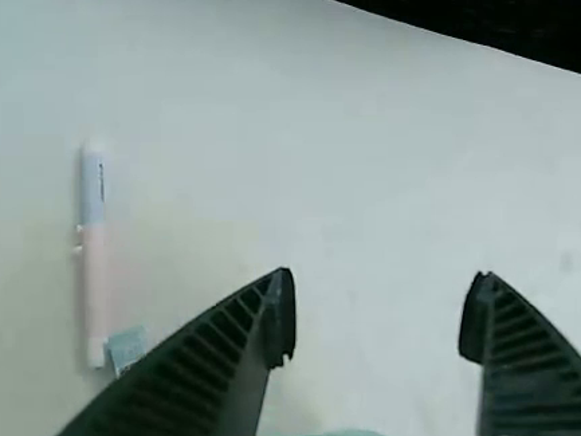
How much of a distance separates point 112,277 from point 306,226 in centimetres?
10.3

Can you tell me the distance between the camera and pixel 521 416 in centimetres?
10.0

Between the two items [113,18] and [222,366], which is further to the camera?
[113,18]

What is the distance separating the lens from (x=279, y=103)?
0.369 meters

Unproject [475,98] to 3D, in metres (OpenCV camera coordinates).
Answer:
(0.116, -0.075, 0.369)

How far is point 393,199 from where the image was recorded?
33.8 cm

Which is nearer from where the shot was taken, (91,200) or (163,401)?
(163,401)

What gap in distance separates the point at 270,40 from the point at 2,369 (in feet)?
0.789

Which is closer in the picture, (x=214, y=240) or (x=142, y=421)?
(x=142, y=421)

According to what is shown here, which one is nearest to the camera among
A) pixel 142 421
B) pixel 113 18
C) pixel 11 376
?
pixel 142 421

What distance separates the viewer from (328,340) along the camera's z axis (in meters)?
0.302

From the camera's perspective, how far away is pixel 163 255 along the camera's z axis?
1.064 ft

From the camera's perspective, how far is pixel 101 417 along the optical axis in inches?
3.61

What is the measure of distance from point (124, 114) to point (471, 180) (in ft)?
0.683

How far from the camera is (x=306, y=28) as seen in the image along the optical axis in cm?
39.5

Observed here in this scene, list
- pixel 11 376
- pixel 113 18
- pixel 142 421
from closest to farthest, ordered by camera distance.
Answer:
pixel 142 421, pixel 11 376, pixel 113 18

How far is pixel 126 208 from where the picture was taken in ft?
1.106

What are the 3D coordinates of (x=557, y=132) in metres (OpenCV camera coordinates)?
(0.162, -0.052, 0.357)

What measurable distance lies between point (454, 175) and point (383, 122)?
0.054 meters

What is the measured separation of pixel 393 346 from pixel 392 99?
0.505 feet

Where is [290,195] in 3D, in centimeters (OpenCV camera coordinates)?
(0.0, -1.3, 34.0)

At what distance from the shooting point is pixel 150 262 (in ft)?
1.059

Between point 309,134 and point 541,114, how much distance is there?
14.5 cm
